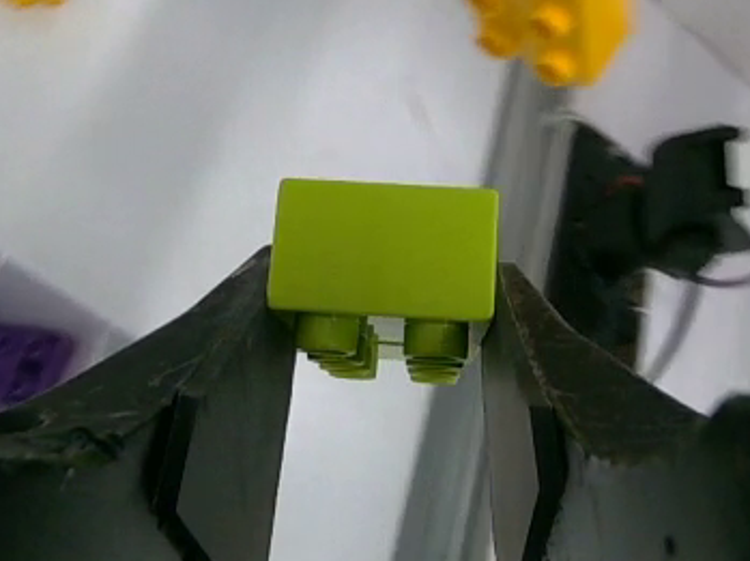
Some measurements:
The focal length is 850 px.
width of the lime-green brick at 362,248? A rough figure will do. about 2cm
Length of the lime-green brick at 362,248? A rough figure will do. about 3cm
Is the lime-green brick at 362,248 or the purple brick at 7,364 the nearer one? the lime-green brick
